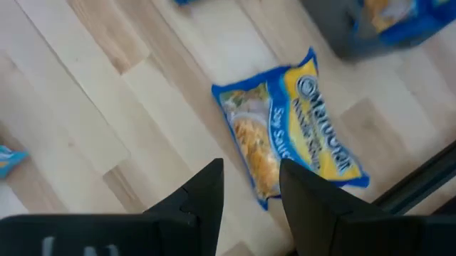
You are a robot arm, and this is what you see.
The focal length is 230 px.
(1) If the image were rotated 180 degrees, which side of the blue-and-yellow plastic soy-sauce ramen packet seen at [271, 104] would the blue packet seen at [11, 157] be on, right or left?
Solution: right
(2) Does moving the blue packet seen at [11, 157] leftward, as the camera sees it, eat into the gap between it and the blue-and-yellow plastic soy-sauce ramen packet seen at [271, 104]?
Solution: no
